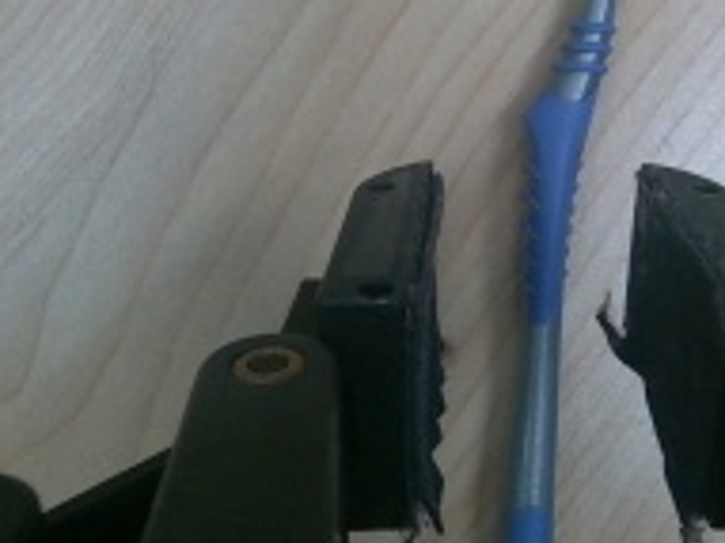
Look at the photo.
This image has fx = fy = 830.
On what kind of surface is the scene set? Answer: A light wood-grain surface.
Estimate the camera's range to the surface at (36, 32). Answer: 14.8 cm
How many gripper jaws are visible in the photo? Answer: Two jaws.
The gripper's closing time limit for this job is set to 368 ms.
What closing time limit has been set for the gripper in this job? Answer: The gripper's closing time limit is set to 368 ms.
I'd like the distance from the camera to the toothbrush near (578, 55). Answer: 13.1 cm
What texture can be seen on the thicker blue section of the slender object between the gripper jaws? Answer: The thicker blue section has a row of small ridges along its edges.
